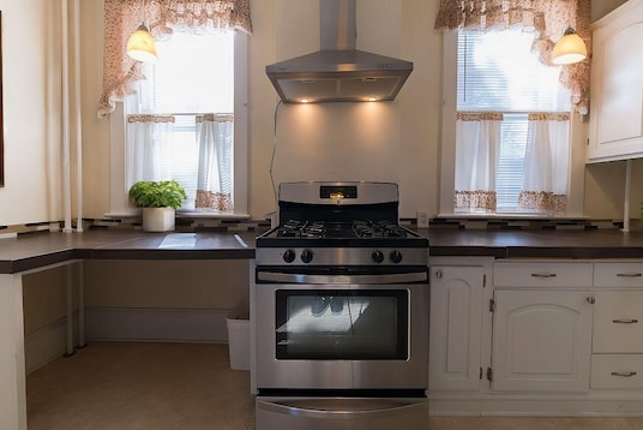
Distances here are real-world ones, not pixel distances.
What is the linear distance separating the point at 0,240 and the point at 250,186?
1416 mm

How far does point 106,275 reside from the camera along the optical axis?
2916mm

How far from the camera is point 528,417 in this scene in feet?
6.62

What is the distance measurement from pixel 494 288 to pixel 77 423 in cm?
219

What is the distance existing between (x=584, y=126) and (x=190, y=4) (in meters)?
2.84

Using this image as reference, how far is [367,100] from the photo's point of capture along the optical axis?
7.97 ft

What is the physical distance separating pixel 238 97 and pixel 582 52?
7.03ft

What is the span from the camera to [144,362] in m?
2.64

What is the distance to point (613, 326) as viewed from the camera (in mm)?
1949

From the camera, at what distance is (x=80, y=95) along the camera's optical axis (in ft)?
9.30

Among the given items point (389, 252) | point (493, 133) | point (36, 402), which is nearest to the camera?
point (389, 252)

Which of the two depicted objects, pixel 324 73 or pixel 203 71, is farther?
pixel 203 71

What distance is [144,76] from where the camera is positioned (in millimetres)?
2747

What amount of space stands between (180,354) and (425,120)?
2332 mm

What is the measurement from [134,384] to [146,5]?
247 centimetres

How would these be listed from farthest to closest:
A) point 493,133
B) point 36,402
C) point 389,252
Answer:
point 493,133 → point 36,402 → point 389,252

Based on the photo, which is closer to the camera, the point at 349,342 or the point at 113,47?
the point at 349,342

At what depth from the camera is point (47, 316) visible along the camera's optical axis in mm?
2644

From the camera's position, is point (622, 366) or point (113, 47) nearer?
point (622, 366)

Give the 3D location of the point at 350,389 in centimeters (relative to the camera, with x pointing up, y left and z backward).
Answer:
(-80, -14, -181)

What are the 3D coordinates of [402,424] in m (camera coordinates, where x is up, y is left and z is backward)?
(-0.94, -0.37, -1.78)

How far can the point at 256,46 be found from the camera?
273 centimetres

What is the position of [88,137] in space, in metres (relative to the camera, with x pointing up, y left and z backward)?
(0.56, 1.67, -2.87)
